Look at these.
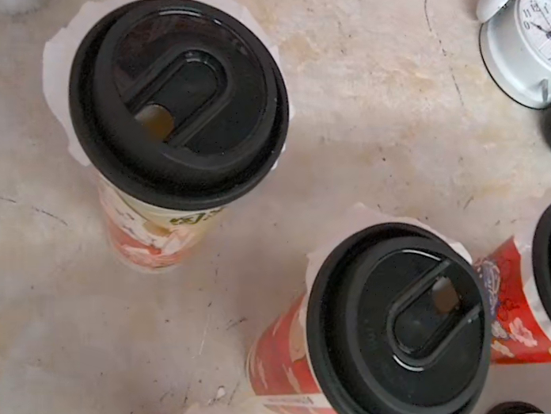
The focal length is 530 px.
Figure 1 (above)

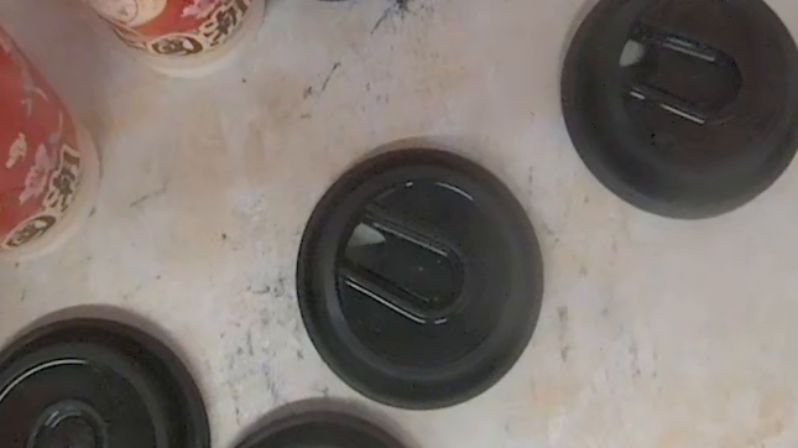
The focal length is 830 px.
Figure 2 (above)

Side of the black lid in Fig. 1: left.
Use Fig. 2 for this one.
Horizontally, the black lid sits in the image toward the right.
